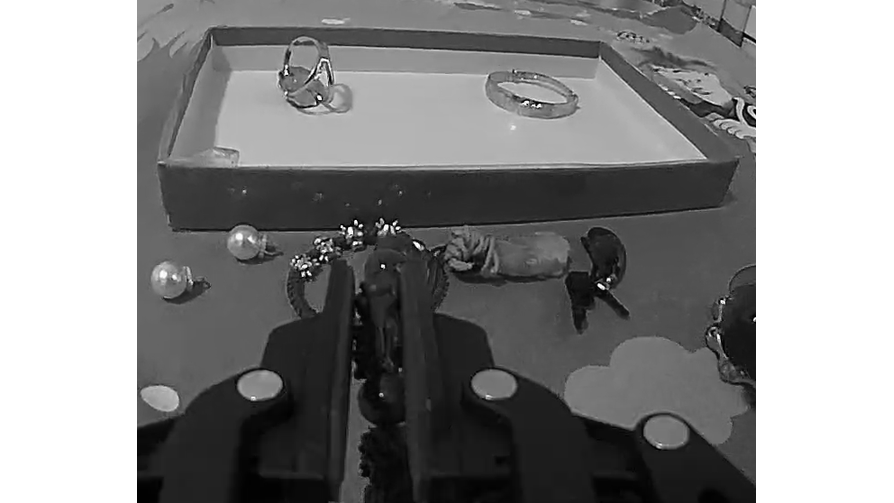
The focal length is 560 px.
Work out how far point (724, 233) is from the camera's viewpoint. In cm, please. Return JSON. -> {"result_cm": 27.8}
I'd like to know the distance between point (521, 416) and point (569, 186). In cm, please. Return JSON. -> {"result_cm": 18.7}
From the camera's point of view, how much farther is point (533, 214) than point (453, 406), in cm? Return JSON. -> {"result_cm": 17.7}
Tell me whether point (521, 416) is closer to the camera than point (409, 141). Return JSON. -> {"result": true}
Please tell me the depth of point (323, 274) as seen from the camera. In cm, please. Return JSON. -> {"result_cm": 21.3}
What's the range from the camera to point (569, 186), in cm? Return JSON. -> {"result_cm": 24.7}
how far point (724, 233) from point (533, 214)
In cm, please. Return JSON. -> {"result_cm": 11.5}
